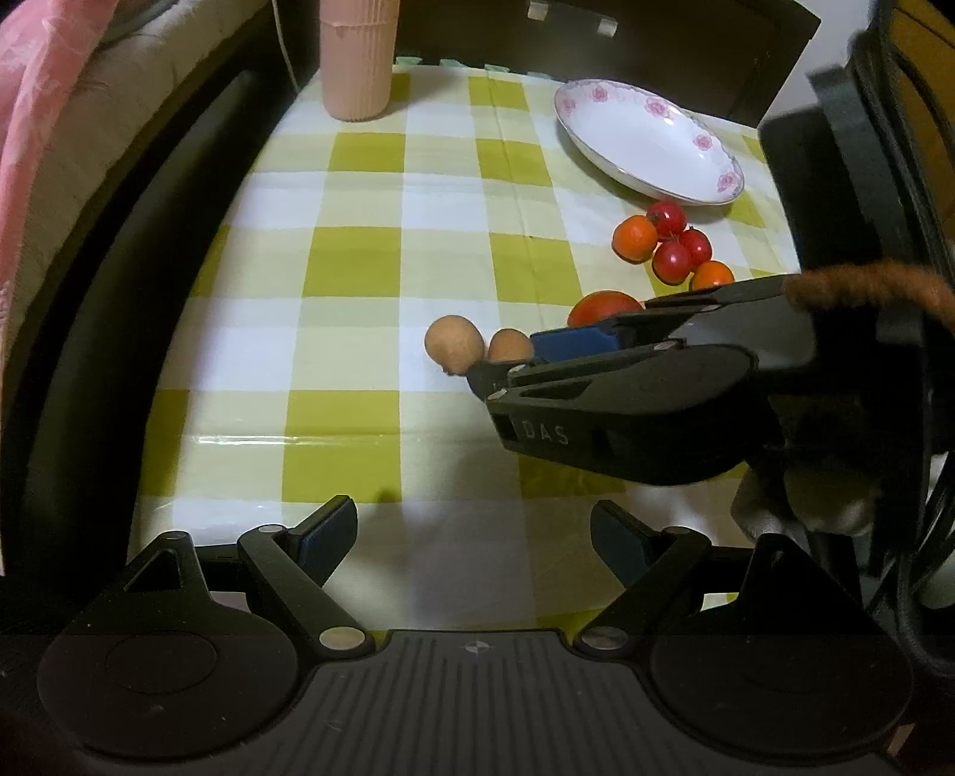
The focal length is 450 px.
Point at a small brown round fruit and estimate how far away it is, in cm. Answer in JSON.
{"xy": [452, 341], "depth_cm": 20.1}
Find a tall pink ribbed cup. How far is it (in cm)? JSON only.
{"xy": [356, 44], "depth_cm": 23.1}
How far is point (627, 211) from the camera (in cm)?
30.7
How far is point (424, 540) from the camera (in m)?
0.19
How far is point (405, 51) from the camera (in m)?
0.35
